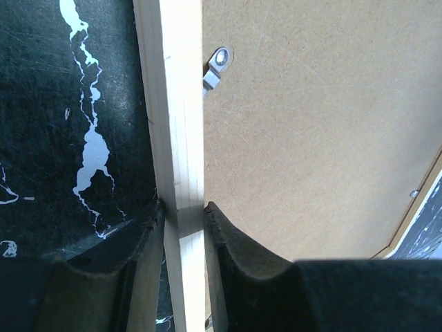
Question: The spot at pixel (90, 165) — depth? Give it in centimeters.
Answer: 11.5 centimeters

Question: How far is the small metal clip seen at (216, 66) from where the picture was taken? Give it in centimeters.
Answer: 11.7 centimeters

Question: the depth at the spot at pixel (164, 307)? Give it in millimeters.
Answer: 202 millimeters

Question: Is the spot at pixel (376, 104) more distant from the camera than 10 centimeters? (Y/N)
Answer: Y

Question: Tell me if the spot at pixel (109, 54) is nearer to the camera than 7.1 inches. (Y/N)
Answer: Y

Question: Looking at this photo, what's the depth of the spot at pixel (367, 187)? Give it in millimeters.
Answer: 285 millimeters

